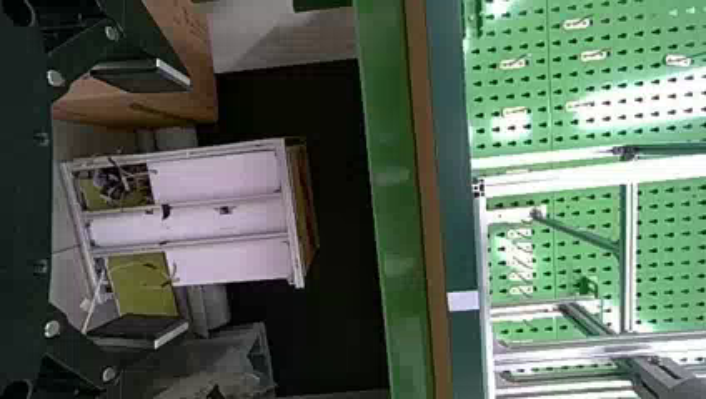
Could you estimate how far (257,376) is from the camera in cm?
104.7

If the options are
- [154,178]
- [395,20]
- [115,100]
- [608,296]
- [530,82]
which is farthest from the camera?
[608,296]

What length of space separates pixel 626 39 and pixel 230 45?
1.304 meters

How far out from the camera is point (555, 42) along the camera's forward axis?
3.679 ft

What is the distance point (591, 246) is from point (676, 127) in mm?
459

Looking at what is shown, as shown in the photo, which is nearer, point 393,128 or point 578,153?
point 393,128

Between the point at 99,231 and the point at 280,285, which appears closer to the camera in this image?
the point at 99,231

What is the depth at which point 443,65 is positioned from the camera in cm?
31.0

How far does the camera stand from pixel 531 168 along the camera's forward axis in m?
1.180

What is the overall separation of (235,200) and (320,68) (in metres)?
0.614

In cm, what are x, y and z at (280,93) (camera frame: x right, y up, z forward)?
(-24.7, 37.5, 124.2)

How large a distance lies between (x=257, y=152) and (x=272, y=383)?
0.697 m

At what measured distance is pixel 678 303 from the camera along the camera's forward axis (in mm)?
1215

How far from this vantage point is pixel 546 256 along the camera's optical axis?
121.2cm

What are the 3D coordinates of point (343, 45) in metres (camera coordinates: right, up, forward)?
(-0.029, 0.553, 1.265)

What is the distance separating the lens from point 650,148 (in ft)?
2.147

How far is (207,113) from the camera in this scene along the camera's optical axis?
105.4 centimetres

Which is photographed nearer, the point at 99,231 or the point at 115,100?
the point at 115,100

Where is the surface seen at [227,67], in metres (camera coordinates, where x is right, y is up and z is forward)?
(-0.448, 0.486, 1.286)

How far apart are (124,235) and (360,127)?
774 mm

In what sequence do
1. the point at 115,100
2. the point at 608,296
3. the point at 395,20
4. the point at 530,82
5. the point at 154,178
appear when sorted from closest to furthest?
the point at 395,20 < the point at 115,100 < the point at 154,178 < the point at 530,82 < the point at 608,296

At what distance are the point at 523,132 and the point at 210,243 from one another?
3.288 feet

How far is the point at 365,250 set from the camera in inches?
50.79
